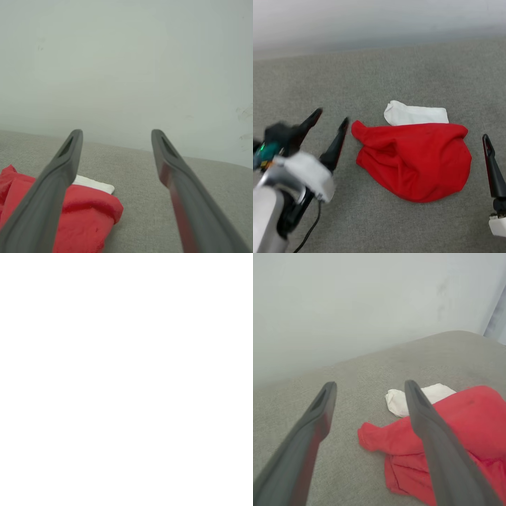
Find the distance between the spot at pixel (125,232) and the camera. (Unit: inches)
9.4 inches.

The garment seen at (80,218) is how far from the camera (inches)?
7.1 inches, roughly.

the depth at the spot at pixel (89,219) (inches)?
Close to 7.2 inches.

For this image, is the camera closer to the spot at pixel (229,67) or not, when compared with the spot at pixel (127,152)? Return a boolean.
false

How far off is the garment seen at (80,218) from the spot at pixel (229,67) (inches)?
Roughly 23.6 inches in a straight line.

